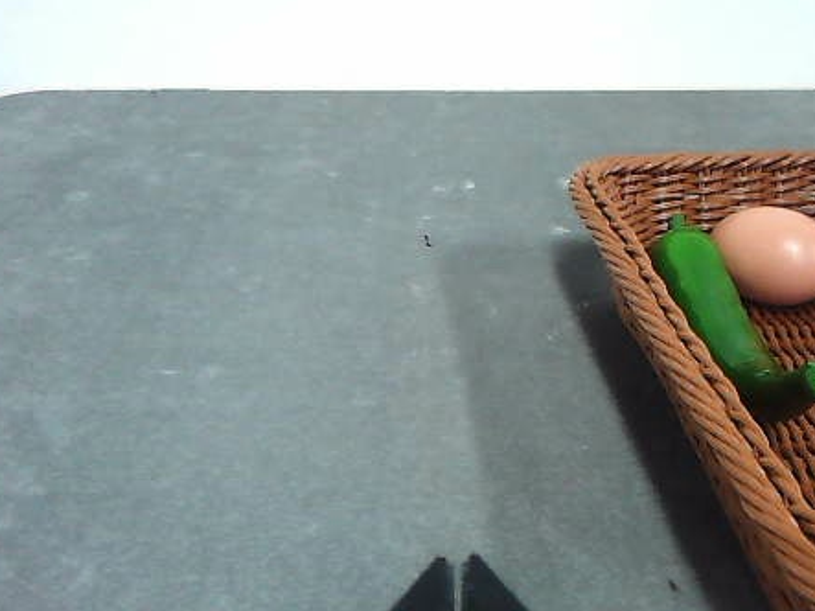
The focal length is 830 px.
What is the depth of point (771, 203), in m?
0.411
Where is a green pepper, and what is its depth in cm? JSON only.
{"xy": [688, 258], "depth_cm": 36.2}
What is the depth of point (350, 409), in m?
0.339
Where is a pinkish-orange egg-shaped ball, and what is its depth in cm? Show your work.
Location: (782, 258)
Opposite edges: (758, 207), (804, 301)
Size in pixels = √((804 - 758)² + (301 - 207)²) = 105 px
Real size ≈ 4.7 cm
Depth = focal length · real size / size in pixels = 830 · 4.7 / 105 = 37.2 cm
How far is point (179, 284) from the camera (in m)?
0.417
